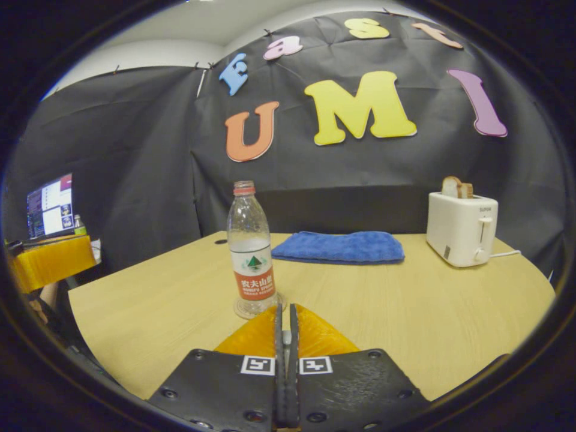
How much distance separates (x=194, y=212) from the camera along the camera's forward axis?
1.14 meters

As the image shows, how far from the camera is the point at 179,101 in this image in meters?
0.92

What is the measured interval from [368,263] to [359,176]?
0.37m

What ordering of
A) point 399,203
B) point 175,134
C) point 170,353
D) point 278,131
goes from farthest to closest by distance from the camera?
point 175,134
point 278,131
point 399,203
point 170,353

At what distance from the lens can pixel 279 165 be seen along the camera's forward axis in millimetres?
826

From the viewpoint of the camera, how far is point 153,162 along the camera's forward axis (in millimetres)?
883

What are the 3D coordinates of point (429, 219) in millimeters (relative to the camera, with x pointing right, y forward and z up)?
(415, 475, 1)

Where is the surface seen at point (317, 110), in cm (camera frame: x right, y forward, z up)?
(11.5, 67.3, 47.3)

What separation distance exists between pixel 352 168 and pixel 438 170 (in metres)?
0.31

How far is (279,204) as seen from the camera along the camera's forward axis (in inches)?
34.13

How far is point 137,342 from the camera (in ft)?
0.57

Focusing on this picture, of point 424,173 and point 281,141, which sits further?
point 281,141

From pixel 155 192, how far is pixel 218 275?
79.0 centimetres

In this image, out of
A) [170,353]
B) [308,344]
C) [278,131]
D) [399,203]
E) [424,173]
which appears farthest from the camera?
[278,131]

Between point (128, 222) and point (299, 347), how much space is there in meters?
1.17

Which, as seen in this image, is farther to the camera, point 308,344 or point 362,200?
point 362,200

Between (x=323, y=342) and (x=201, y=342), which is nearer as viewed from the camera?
(x=323, y=342)

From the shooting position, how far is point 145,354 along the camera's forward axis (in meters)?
0.15

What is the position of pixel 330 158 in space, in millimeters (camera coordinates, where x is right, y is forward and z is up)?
(157, 698, 247)

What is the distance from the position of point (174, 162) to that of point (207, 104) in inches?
18.25

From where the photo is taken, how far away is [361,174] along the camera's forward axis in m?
0.65

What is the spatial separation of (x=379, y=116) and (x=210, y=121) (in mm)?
919

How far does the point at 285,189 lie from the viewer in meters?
0.83
